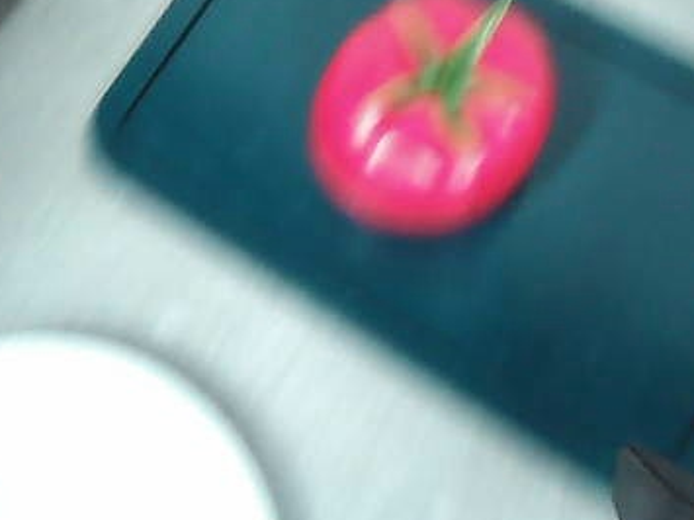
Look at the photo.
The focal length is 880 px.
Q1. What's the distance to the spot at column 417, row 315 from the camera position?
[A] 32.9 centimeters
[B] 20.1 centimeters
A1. A

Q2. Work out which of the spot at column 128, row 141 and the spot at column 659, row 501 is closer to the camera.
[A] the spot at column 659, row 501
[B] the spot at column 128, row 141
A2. A

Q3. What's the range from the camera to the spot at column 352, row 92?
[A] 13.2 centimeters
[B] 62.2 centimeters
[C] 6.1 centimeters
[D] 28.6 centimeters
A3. D

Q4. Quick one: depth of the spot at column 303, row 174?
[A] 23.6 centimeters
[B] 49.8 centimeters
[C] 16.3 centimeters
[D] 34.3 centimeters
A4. D

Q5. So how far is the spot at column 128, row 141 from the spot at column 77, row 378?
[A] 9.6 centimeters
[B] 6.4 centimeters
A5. A

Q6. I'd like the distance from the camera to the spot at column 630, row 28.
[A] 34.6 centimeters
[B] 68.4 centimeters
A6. A

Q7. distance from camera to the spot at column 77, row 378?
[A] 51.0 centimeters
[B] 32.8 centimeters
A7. B

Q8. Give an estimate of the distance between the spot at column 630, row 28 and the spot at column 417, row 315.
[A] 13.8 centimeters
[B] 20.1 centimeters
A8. A

